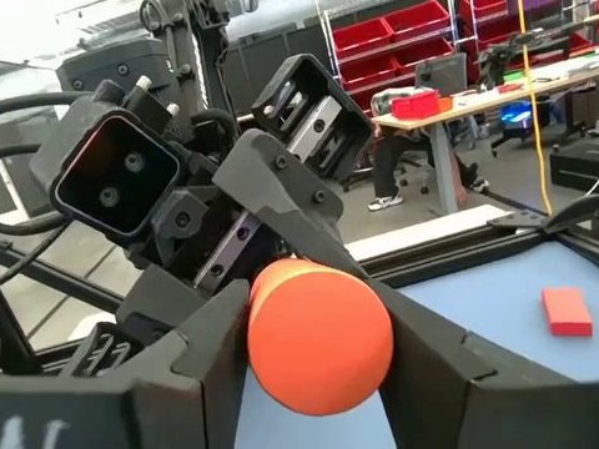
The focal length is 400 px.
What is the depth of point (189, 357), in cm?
6.4
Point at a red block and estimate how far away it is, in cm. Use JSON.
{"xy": [567, 312], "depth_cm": 36.2}
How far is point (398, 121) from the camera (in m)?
2.198
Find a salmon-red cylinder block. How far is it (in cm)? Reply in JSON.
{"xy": [320, 337], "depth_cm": 7.8}
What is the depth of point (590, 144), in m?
2.635
